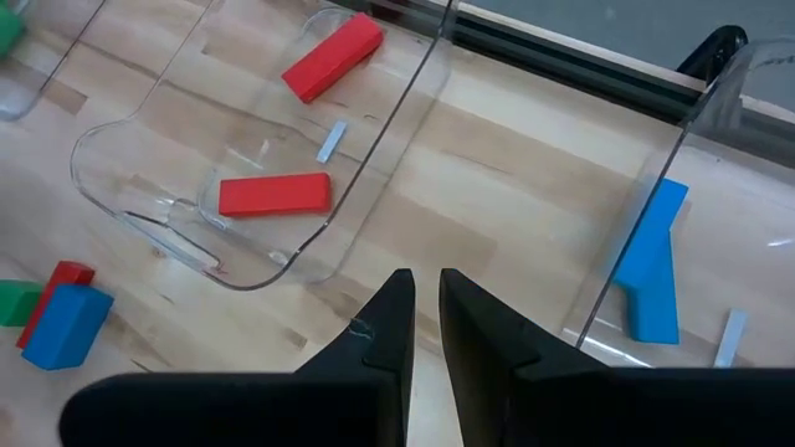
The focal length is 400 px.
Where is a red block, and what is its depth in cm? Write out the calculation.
Location: (354, 41)
Edges: (293, 91), (375, 24)
Size in pixels = √((375 - 293)² + (91 - 24)²) = 106 px
Real size ≈ 9.1 cm
Depth = focal length · real size / size in pixels = 400 · 9.1 / 106 = 34.3 cm
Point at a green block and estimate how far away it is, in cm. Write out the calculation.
Location: (20, 292)
Edges: (21, 281), (21, 325)
Size in pixels = 325 - 281 = 44 px
Real size ≈ 3.7 cm
Depth = focal length · real size / size in pixels = 400 · 3.7 / 44 = 33.6 cm
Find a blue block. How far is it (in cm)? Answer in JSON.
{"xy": [76, 312], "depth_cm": 31.1}
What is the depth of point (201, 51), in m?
0.387
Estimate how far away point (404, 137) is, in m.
0.332
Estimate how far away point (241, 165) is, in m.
0.350
